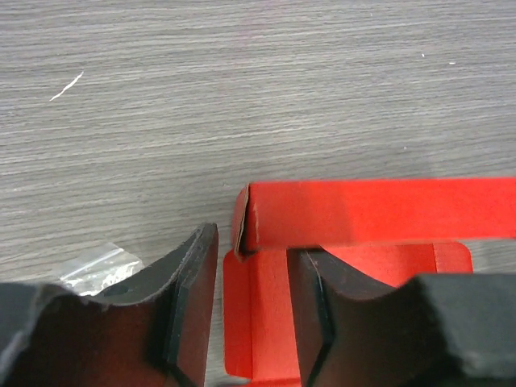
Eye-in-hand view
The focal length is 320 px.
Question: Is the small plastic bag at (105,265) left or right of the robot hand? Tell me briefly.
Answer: The lateral correction needed for the small plastic bag at (105,265) is to the left.

